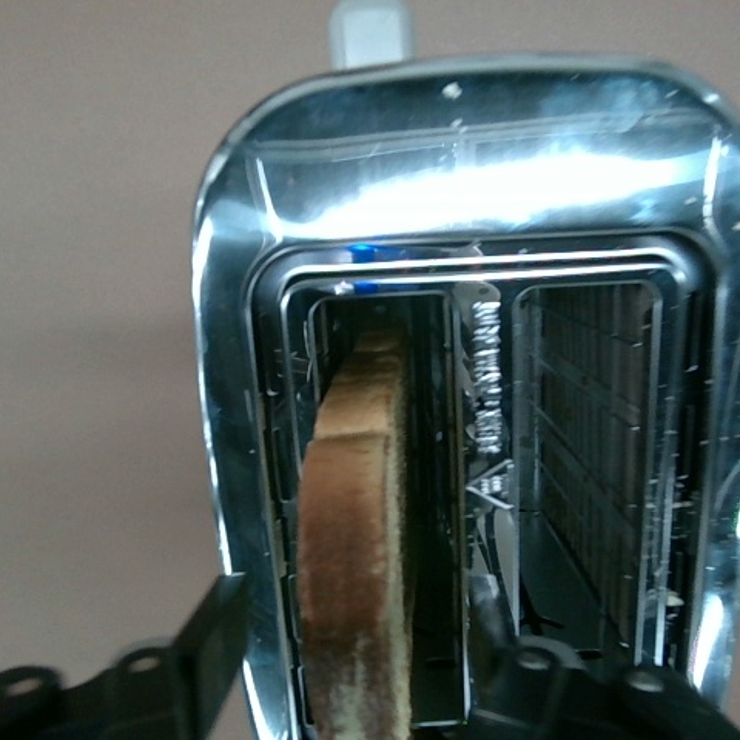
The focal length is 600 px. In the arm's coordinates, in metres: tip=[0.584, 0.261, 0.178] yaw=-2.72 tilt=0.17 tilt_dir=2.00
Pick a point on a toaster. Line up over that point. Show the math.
Toaster: at (558, 216)
Spot straight below the gripper: (355, 602)
Gap right in the picture ≈ 0.051 m
Gap up in the picture ≈ 0.102 m
Picture right, in the arm's axes = (cos(yaw), sin(yaw)) = (cos(-2.72), sin(-2.72)) = (-0.912, -0.409)
Picture up, in the arm's axes = (-sin(yaw), cos(yaw)) = (0.409, -0.912)
Move = gap right * picture right + gap up * picture up = 0.051 * (-0.912, -0.409) + 0.102 * (0.409, -0.912) = (-0.005, -0.114) m
New position = tip + move = (0.584, 0.261) + (-0.005, -0.114) = (0.579, 0.147) m
Length of the move = sqrt((-0.005)^2 + (-0.114)^2) = 0.114 m
Lined up to begin with (within 0.02 m)? 0.114 >= 0.02, so no
